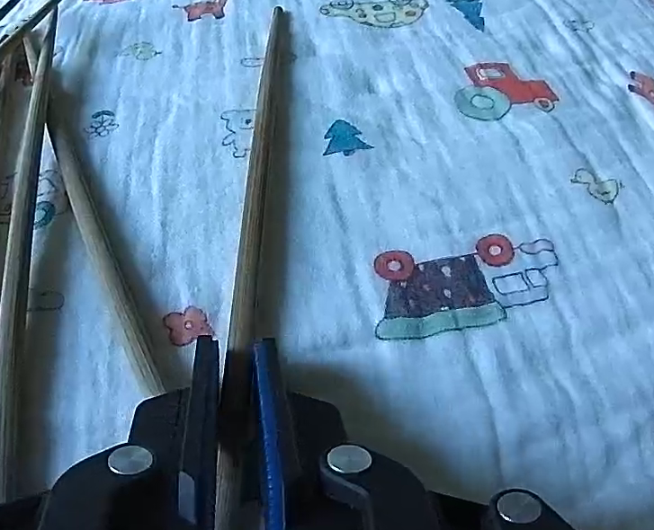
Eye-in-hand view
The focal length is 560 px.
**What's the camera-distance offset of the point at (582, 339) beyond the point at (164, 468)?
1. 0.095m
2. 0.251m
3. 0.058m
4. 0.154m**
3

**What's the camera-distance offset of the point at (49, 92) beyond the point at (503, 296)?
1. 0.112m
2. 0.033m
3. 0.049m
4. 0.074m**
3

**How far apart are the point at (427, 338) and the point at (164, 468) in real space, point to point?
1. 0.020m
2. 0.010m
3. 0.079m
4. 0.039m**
3

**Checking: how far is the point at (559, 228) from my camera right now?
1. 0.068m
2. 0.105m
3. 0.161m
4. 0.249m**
3

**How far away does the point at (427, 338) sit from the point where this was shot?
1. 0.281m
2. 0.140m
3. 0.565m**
2

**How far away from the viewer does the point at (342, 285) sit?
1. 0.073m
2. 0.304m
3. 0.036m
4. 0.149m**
4

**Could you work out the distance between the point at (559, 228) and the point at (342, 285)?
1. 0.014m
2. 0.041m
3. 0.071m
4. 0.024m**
3

